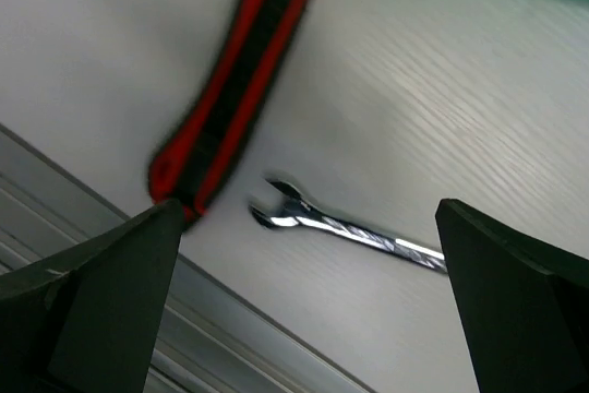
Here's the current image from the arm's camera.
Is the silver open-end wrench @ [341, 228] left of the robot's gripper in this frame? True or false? false
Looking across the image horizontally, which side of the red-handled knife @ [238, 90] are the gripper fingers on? right
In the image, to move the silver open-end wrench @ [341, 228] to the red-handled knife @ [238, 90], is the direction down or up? up
